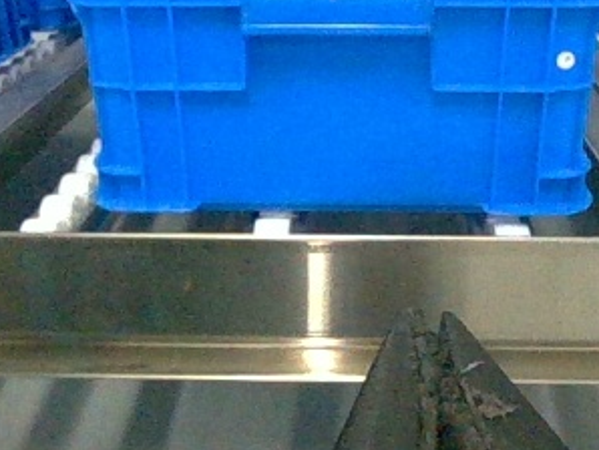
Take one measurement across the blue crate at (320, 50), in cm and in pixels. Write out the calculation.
Real size ≈ 29.4 cm
Endpoints: (88, 50), (593, 52)
Apparent size = √((593 - 88)² + (52 - 50)²) = 505 px
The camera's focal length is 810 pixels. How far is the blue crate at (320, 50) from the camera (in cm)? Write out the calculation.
Depth = focal length × real size / apparent size = 810 × 29.4 / 505 = 47.2 cm
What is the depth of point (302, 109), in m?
0.483
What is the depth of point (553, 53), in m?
0.465
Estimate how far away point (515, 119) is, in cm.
48.3
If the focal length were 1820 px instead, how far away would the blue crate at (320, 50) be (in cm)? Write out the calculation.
Depth = focal length × real size / apparent size = 1820 × 29.4 / 505 = 106.0 cm
